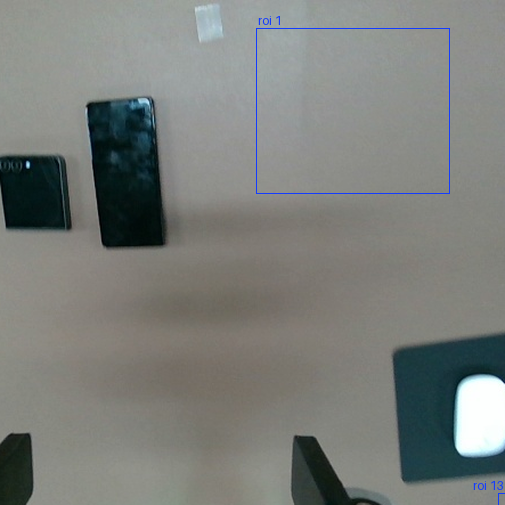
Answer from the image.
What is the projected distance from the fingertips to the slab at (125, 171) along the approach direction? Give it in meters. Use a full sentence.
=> Measured along the approach axis, the fingertips are short of the slab at (125, 171) by 0.323 meters.
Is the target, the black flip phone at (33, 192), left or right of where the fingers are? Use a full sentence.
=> Relative to the gripper, the black flip phone at (33, 192) is on the left.
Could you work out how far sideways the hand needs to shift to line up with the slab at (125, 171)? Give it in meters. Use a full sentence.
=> The left/right displacement of the slab at (125, 171) relative to the tool tip is 0.061 meters to the left.
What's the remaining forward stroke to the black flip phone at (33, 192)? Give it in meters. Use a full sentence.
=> The axial distance from the jaws to the black flip phone at (33, 192) is 0.332 meters.
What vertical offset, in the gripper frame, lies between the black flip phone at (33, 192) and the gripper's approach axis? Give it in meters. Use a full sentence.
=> The gripper's vertical error to the black flip phone at (33, 192), expressed in its own frame, is 0.129 meters up.
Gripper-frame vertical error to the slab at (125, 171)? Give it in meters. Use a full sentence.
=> Aligning the fingers with the slab at (125, 171), as seen in the wrist camera, takes a vertical move of 0.149 meters up.
